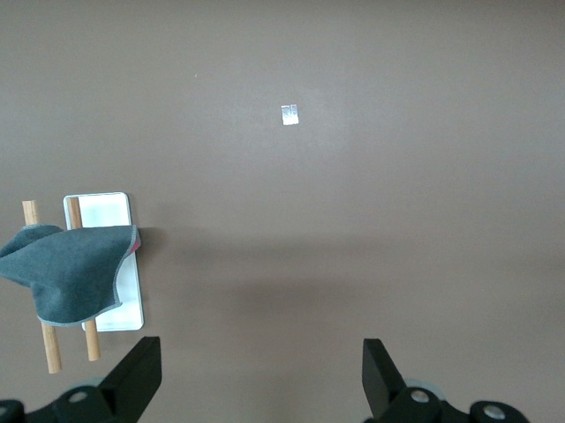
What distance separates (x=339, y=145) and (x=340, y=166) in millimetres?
32

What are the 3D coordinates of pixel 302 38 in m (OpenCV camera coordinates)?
(0.027, -0.275, 0.528)

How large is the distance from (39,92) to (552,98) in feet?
2.68

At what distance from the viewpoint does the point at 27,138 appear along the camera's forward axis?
56.0 cm

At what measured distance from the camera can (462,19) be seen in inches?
20.43

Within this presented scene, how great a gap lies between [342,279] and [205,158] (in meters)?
0.31

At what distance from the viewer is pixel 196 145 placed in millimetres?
556

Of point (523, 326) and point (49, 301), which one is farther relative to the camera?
point (523, 326)

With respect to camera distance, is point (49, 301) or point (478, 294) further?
point (478, 294)

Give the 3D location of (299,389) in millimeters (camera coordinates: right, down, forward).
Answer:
(26, 313, 613)

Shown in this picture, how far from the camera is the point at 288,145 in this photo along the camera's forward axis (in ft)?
1.81

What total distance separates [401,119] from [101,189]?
0.50 meters

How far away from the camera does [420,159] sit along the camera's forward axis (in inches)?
21.67

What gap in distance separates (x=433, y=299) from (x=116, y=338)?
559 millimetres

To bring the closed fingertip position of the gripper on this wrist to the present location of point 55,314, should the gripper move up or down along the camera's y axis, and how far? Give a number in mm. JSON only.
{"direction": "down", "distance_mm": 69}

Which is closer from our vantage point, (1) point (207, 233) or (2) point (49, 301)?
(2) point (49, 301)

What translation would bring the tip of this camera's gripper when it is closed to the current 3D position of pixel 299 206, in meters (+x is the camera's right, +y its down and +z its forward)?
(0.034, -0.077, 0.402)

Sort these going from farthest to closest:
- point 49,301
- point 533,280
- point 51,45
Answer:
point 533,280
point 51,45
point 49,301

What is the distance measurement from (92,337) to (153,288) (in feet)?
0.40

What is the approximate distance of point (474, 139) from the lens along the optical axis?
1.784 ft

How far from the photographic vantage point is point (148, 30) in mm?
532

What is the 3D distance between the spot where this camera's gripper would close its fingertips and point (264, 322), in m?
0.45

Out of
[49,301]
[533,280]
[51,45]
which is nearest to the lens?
[49,301]

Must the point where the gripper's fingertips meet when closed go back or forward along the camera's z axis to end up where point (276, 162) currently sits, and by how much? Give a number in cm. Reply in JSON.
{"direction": "forward", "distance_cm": 39.2}

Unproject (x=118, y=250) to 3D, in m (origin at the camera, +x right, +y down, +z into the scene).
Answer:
(-0.236, 0.050, 0.482)

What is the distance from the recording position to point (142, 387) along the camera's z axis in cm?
13.0

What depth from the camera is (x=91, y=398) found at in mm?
102
